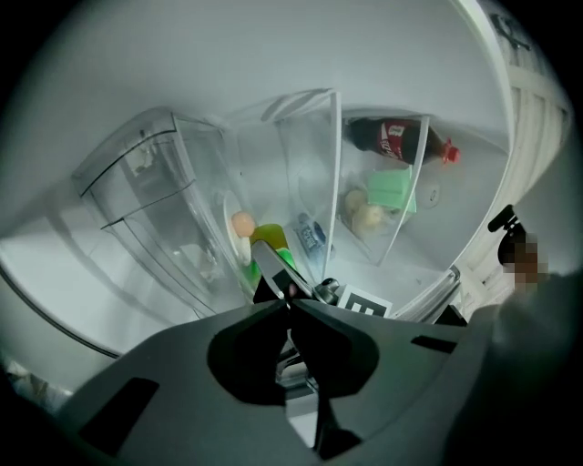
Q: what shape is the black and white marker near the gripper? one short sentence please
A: it looks square.
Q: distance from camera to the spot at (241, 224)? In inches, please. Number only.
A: 9.6
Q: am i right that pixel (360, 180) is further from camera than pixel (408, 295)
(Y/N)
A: Y
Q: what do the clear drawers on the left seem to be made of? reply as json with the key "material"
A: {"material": "clear plastic"}
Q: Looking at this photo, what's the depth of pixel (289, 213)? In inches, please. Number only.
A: 20.4
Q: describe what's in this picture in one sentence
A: a gripper is reaching into what looks like an open white fridge, with clear drawers and shelves holding a bottle of dark soda and a few other items.
